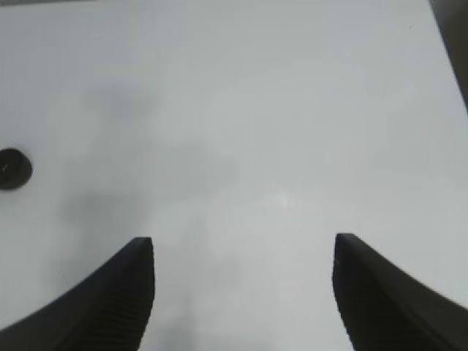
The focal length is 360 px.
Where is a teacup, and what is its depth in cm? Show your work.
Pixel: (13, 168)
Endpoints: (16, 148), (16, 189)
Span in pixels = 189 - 148 = 41 px
Actual span ~ 5.1 cm
Distance from the camera = focal length * actual span / span in pixels = 360 * 5.1 / 41 = 44.8 cm
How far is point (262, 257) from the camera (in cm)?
37.5
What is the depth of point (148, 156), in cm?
44.0
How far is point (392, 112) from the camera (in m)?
0.456
